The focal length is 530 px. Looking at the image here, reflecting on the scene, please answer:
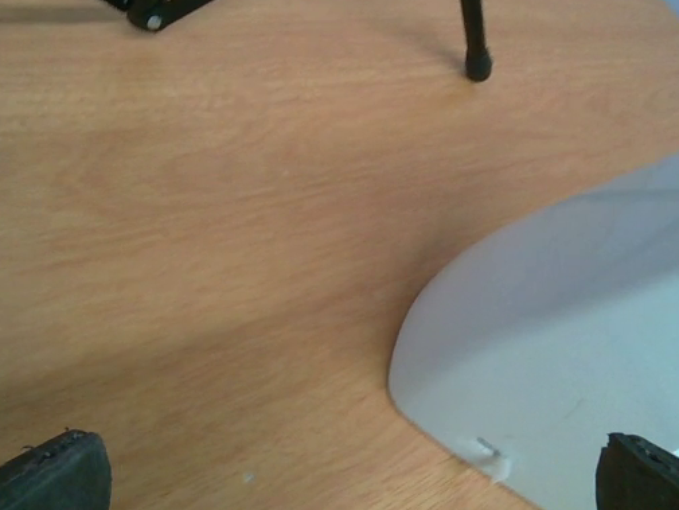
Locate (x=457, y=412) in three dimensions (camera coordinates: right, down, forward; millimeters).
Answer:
(45, 60, 197)

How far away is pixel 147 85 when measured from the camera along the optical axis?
0.877 ft

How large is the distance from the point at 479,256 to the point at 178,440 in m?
0.136

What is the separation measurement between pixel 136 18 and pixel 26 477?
24.2cm

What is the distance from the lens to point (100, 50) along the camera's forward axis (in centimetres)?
26.8

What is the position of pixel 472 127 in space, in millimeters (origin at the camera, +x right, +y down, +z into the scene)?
(88, -84, 349)

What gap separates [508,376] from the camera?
0.175 metres

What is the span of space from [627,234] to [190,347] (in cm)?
15.9

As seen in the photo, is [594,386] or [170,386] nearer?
[594,386]

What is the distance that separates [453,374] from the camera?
190mm

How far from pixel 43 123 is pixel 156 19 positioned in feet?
0.241

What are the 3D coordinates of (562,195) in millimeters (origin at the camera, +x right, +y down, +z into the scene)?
(149, -39, 348)

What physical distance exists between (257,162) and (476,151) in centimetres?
14.8

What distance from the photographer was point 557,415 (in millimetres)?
177

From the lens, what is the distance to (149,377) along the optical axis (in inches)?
7.71

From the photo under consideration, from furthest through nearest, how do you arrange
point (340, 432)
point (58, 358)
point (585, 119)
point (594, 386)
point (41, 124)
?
point (585, 119)
point (41, 124)
point (340, 432)
point (58, 358)
point (594, 386)

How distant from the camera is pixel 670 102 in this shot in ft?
1.587

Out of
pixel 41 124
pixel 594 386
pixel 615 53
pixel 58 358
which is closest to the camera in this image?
pixel 594 386

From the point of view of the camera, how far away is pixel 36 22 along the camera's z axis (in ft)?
0.860

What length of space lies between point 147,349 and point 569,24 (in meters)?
0.472

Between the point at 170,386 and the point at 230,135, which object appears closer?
the point at 170,386

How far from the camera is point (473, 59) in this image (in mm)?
355

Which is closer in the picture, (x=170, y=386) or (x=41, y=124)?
(x=170, y=386)
